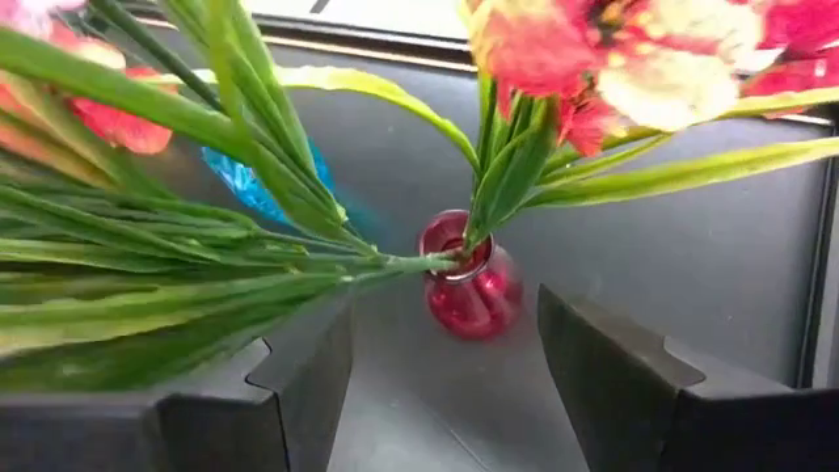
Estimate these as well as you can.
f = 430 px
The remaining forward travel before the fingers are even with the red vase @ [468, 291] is 135 millimetres.
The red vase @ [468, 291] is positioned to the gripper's right.
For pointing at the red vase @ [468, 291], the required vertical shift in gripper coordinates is down.
